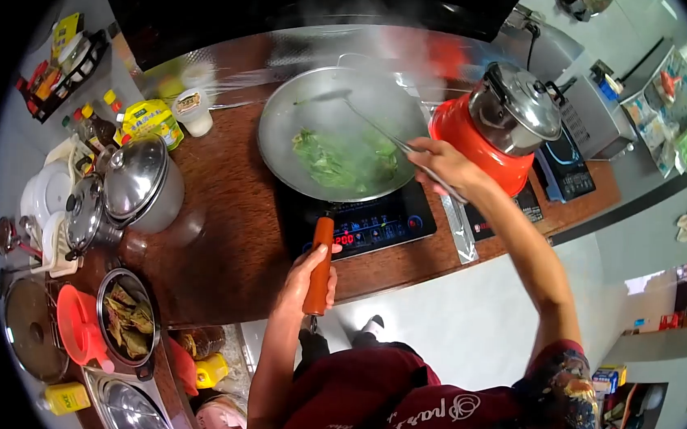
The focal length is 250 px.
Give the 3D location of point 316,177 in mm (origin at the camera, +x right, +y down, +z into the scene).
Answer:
(-57, -76, 517)

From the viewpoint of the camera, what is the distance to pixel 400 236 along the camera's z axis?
523mm

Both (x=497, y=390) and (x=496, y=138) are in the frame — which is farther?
(x=496, y=138)

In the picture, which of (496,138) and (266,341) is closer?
(266,341)

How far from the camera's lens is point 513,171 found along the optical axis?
61.0 centimetres

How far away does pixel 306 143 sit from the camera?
54.2 centimetres

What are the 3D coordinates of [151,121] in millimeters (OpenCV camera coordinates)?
(-517, -247, 485)

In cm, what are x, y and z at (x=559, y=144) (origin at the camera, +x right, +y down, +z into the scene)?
(84.2, -29.1, 68.7)

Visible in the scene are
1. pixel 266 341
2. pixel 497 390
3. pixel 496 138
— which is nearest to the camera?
pixel 497 390

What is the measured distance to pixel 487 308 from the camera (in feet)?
4.323

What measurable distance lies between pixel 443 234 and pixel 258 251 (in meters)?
0.433

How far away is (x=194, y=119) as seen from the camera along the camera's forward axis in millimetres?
535

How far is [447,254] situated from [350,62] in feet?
2.042

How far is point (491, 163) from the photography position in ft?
1.966

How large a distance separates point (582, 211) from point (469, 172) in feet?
3.156

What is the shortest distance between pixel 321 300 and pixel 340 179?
0.273 meters

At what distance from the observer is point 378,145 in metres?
0.549

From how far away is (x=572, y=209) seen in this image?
2.298 ft

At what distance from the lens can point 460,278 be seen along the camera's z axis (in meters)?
1.390

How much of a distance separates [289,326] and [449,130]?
0.627 m

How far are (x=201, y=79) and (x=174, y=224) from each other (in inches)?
15.61

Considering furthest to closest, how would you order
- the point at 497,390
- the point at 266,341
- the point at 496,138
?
the point at 496,138 > the point at 266,341 > the point at 497,390
